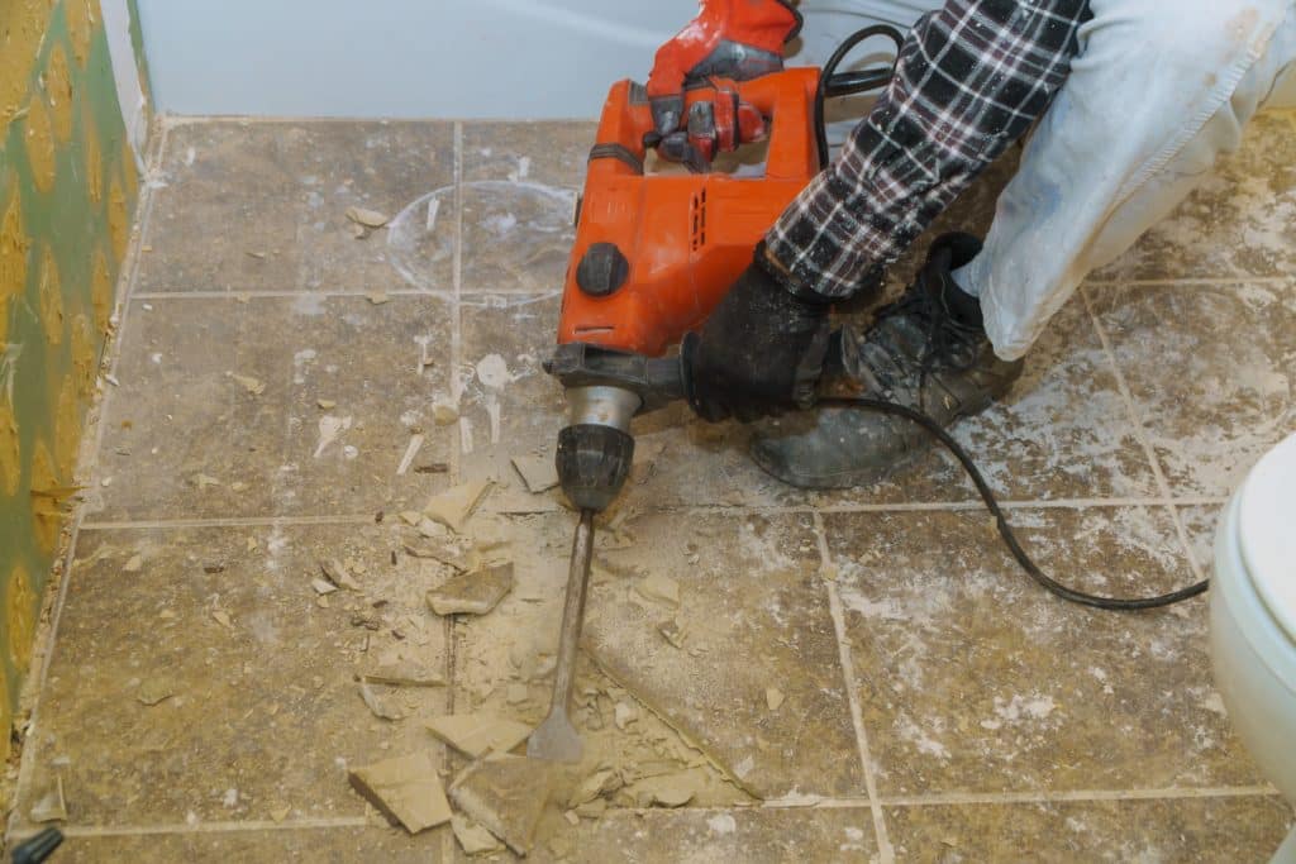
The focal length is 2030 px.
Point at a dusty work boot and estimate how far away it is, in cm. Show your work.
Pixel: (900, 372)
Edges: (799, 483), (980, 242)
Apparent span = √((980 − 799)² + (483 − 242)²) = 301 px
Physical span ≈ 25.8 cm
Depth = focal length × physical span ÷ apparent span = 2030 × 25.8 ÷ 301 = 174.0 cm
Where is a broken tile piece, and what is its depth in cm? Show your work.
Pixel: (479, 734)
Edges: (428, 728), (529, 735)
Apparent span = √((529 − 428)² + (735 − 728)²) = 101 px
Physical span ≈ 7.7 cm
Depth = focal length × physical span ÷ apparent span = 2030 × 7.7 ÷ 101 = 154.8 cm
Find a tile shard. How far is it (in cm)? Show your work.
Pixel: (405, 791)
Edges: (356, 768), (451, 814)
Apparent span = √((451 − 356)² + (814 − 768)²) = 106 px
Physical span ≈ 7.8 cm
Depth = focal length × physical span ÷ apparent span = 2030 × 7.8 ÷ 106 = 149.4 cm
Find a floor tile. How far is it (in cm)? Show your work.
Pixel: (228, 672)
Edges: (38, 726), (438, 623)
Apparent span = √((438 − 38)² + (726 − 623)²) = 413 px
Physical span ≈ 32.0 cm
Depth = focal length × physical span ÷ apparent span = 2030 × 32.0 ÷ 413 = 157.3 cm
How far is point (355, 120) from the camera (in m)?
2.076
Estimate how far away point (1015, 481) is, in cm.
174.1
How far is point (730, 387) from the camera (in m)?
1.617
